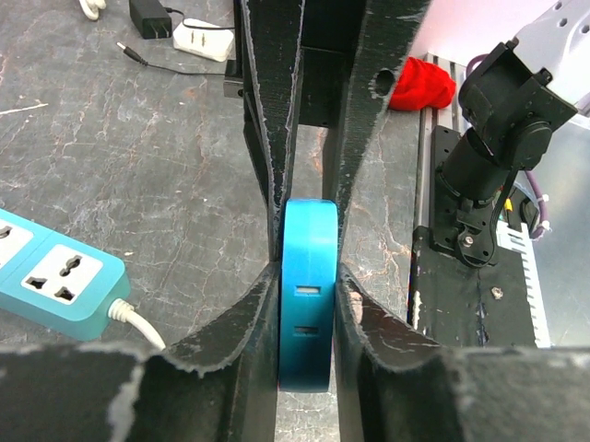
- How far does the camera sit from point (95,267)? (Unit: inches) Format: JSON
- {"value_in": 10.3}
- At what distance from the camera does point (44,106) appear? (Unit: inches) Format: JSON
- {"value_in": 14.9}
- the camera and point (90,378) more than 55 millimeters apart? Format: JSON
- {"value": false}
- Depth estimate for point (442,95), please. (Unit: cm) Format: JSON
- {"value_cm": 52.7}
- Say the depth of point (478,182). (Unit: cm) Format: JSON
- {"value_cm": 39.0}
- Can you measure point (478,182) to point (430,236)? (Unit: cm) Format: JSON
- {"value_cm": 7.5}
